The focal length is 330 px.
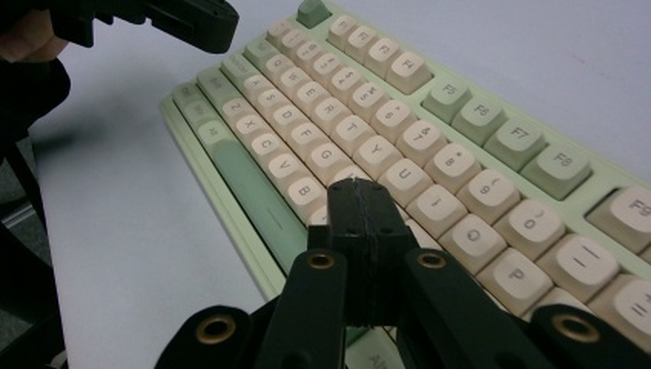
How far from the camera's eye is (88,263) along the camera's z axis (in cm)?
18.4

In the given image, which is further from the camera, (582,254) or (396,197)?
(396,197)

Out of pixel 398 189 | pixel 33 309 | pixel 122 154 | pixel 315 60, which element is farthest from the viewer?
pixel 33 309

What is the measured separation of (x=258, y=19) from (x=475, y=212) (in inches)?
10.44

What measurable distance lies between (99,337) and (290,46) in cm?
18.9

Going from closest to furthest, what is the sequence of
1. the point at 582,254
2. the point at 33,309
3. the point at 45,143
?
the point at 582,254, the point at 45,143, the point at 33,309

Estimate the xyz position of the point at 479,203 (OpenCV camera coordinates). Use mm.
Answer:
(60, 7, 129)

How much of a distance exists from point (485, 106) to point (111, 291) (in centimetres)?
20.5

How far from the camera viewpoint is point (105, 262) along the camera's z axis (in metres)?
0.183

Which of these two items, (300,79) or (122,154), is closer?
(300,79)

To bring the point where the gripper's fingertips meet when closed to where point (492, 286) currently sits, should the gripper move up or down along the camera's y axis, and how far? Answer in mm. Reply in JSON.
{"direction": "down", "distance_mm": 27}

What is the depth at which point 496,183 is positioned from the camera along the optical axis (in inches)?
5.09

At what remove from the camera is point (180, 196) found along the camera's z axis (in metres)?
0.199

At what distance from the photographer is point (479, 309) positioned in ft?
0.174

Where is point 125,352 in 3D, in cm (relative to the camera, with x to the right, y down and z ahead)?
(-9.2, 7.8, 15.3)

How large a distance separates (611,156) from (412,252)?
0.523 ft

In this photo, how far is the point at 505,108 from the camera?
15.2 cm

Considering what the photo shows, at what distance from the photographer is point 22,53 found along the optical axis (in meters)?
0.175

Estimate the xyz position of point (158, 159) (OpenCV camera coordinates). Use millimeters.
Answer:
(-110, -17, 220)

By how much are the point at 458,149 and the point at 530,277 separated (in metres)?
0.056

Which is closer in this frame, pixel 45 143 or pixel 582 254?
pixel 582 254

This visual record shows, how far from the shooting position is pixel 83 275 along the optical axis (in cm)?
18.0

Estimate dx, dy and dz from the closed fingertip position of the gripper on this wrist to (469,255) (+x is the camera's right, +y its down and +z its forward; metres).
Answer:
(0.044, 0.017, 0.008)

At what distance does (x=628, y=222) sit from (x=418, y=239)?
2.69 inches

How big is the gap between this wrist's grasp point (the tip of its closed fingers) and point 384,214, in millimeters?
32

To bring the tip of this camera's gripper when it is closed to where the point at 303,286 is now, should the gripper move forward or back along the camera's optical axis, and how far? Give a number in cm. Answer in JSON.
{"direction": "back", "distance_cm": 5.2}

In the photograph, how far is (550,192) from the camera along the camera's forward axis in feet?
0.422
